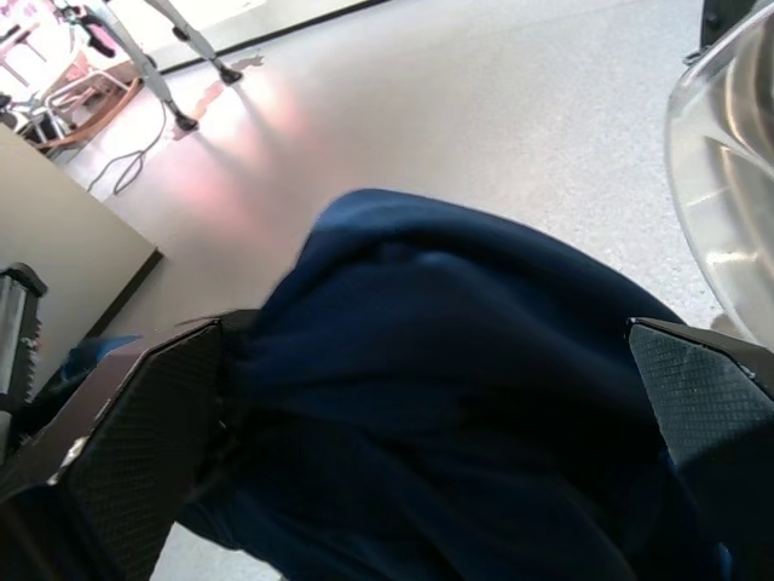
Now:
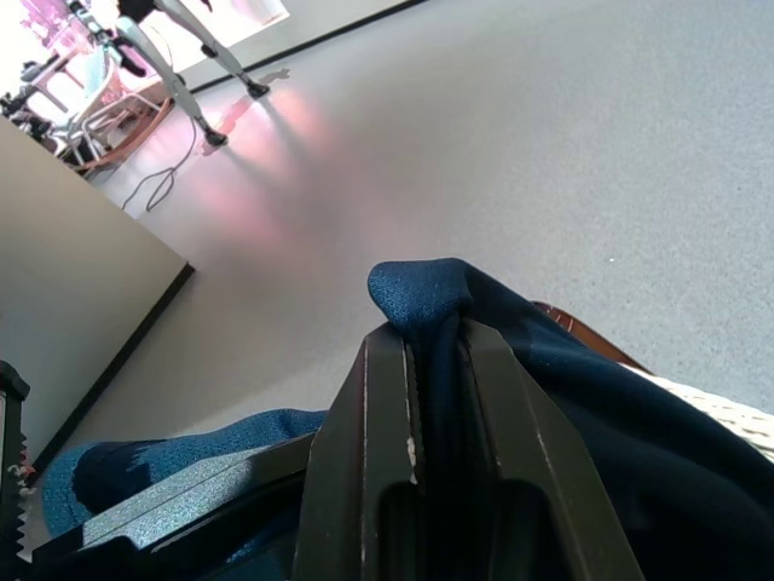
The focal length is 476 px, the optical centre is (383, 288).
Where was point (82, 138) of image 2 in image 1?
[45, 115]
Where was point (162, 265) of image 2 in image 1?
[130, 250]
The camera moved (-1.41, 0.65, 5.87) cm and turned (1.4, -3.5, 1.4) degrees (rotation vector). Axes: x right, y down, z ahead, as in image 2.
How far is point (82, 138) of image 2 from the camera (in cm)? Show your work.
Same point in image 1: (45, 115)
Lens distortion: small
Without the rotation = (45, 115) rotated by (-1.4, 3.5, -1.4) degrees = (86, 142)
Parallax in x = 86 - 82 = 4 px, too small to triangulate
Depth by eye ≈ 263.9 cm
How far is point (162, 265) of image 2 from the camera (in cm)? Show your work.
Same point in image 1: (130, 250)
Lens distortion: small
Without the rotation = (130, 250) rotated by (-1.4, 3.5, -1.4) degrees = (166, 268)
Parallax in x = 166 - 162 = 4 px, too small to triangulate
Depth by eye ≈ 142.8 cm
